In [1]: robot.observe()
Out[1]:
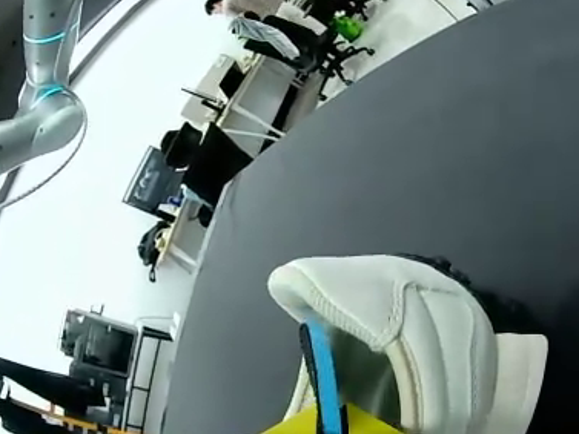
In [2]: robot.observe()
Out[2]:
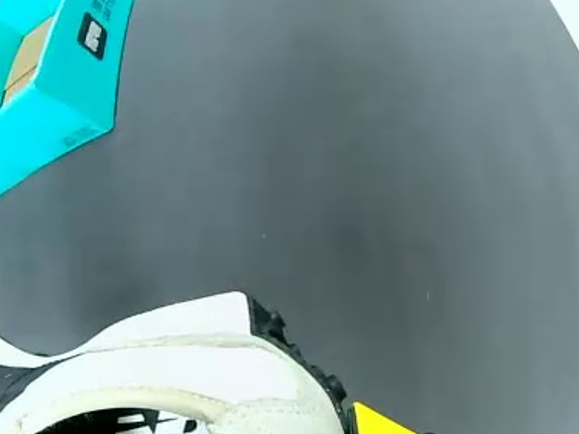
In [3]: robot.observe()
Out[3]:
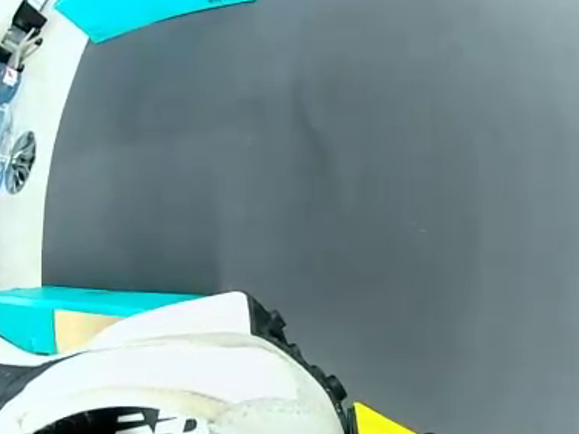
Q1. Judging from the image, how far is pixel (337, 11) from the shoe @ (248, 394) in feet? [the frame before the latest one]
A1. Approximately 1.3 feet.

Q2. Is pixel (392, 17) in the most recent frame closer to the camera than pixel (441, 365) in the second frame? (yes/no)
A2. No.

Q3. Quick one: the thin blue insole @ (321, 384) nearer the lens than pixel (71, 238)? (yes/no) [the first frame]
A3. Yes.

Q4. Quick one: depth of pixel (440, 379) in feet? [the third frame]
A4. Approximately 1.0 feet.

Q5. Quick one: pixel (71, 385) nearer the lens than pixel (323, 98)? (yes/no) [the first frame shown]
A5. Yes.

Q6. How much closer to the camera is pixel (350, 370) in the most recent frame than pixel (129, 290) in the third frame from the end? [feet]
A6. 7.6 feet.

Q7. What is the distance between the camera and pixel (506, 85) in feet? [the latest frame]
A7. Approximately 1.1 feet.

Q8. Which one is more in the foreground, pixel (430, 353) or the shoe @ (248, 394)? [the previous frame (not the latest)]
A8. The shoe @ (248, 394).

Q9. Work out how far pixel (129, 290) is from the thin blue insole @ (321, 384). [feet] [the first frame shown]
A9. Approximately 9.8 feet.

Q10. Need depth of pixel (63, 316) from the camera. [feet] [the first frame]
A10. Approximately 6.8 feet.

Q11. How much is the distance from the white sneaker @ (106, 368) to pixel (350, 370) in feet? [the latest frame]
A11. Approximately 1.0 feet.

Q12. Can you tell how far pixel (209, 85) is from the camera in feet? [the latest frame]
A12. Approximately 1.3 feet.

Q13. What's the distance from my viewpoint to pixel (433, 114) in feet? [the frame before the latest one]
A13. Approximately 1.0 feet.

